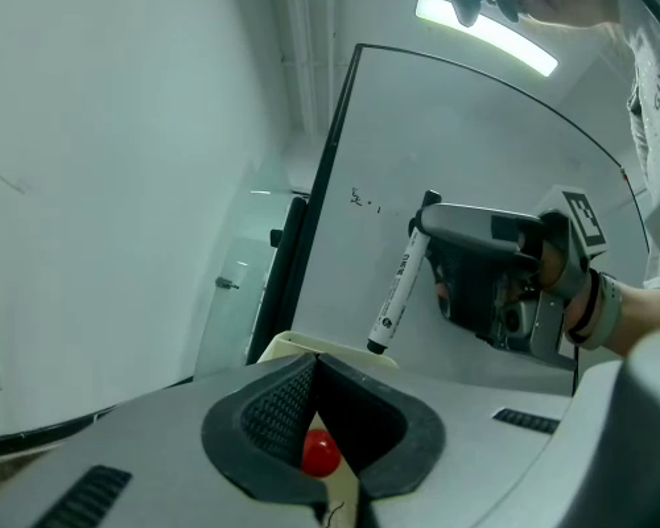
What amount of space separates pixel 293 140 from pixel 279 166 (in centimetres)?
64.8

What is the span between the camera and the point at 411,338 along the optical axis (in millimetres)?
229

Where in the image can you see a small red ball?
[318, 453]

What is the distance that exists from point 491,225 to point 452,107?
407mm

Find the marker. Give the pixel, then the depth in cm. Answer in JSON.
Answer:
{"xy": [397, 281], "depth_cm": 15.8}

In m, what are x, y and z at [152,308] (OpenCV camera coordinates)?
(-1.141, 0.299, 0.997)

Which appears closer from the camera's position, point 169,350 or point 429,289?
point 429,289

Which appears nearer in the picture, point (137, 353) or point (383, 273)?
point (383, 273)

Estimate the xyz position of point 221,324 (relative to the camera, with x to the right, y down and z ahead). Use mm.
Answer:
(-1056, 598, 1744)

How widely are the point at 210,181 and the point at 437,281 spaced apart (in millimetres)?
1621

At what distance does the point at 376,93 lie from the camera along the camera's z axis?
13.14 inches

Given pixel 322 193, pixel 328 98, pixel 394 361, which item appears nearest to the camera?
pixel 394 361

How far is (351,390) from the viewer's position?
3.02 inches

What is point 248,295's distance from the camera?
2.03 metres

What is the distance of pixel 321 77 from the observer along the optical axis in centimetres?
178.7

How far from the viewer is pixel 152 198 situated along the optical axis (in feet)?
2.77

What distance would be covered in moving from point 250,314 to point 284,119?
2447mm

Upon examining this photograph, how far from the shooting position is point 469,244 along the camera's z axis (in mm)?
137

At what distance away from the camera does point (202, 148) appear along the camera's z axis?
1.10 metres
